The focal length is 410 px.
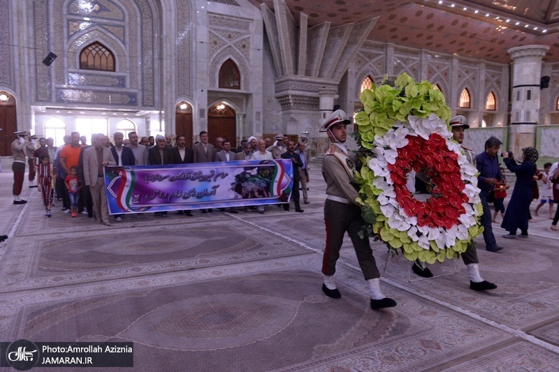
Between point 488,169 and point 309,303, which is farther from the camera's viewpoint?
point 488,169

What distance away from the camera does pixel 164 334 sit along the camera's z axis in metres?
2.81

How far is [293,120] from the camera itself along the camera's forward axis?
20.0m

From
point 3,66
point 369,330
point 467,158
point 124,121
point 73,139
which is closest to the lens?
point 369,330

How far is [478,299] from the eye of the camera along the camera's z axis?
353 centimetres

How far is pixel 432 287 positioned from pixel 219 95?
54.4 ft

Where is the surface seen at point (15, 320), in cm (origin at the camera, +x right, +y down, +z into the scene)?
(-194, 99, 300)

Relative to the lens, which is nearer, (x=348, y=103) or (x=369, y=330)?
(x=369, y=330)

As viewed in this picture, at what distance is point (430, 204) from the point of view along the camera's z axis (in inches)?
139

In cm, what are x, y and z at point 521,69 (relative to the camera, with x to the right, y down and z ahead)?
(806, -388, 1360)

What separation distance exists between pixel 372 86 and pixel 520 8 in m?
22.5

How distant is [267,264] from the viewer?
450 cm

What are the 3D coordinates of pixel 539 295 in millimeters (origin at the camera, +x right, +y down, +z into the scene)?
(2307, 973, 3623)

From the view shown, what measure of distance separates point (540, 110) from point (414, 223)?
30108 millimetres

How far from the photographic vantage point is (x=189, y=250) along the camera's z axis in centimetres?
505

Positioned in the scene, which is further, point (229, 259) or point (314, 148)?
point (314, 148)

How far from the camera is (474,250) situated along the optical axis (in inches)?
147

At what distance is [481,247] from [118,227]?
5.32 metres

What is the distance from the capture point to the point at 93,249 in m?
5.09

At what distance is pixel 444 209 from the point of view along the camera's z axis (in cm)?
356

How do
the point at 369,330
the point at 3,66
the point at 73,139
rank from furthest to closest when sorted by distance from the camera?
the point at 3,66, the point at 73,139, the point at 369,330

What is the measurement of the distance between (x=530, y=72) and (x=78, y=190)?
1392 cm

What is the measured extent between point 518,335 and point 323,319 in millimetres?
1341
